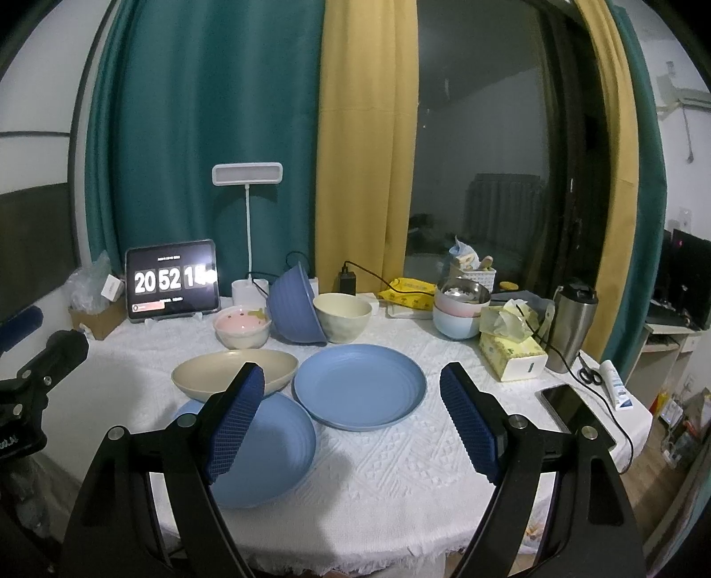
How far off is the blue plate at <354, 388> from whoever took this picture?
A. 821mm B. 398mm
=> B
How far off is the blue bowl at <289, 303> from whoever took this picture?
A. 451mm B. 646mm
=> A
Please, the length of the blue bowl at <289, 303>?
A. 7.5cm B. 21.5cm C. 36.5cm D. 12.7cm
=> D
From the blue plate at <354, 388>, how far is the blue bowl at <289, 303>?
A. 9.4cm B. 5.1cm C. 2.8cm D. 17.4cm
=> D
